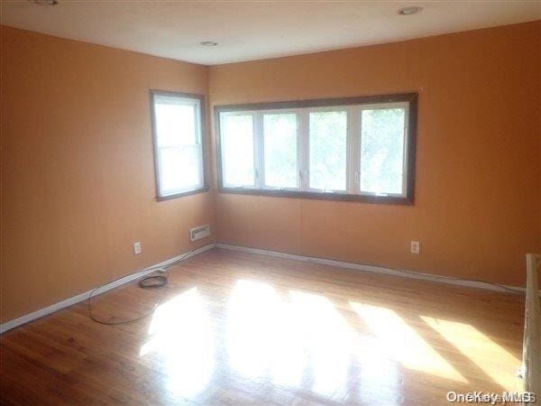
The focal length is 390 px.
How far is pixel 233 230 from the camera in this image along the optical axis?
5.17m

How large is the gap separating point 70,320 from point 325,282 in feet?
7.66

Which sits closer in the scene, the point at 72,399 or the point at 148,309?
the point at 72,399

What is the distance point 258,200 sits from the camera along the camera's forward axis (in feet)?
16.1

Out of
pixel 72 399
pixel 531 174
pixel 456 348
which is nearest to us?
pixel 72 399

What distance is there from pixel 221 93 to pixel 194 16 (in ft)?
6.72

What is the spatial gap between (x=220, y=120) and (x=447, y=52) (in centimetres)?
266

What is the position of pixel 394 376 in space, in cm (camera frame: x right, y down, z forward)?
(77, 108, 246)

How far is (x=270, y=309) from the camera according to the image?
3.43 m

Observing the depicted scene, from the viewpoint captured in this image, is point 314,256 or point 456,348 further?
point 314,256

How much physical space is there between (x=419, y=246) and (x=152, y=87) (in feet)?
10.6

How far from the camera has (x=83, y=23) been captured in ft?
9.70

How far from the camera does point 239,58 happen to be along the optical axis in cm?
448

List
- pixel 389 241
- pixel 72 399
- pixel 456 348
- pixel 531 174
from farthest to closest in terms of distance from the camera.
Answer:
pixel 389 241
pixel 531 174
pixel 456 348
pixel 72 399

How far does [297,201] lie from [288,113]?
1.02m

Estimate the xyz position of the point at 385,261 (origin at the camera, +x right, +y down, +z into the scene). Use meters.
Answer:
(1.22, 0.62, 4.20)

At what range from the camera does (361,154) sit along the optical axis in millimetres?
4117

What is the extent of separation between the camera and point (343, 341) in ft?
9.46

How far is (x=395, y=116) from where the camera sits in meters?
3.90

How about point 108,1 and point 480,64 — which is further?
point 480,64

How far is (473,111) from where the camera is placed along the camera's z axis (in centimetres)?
354

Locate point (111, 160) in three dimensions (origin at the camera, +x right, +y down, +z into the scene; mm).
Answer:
(-1555, -418, 3854)

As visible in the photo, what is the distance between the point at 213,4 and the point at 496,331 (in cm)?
310
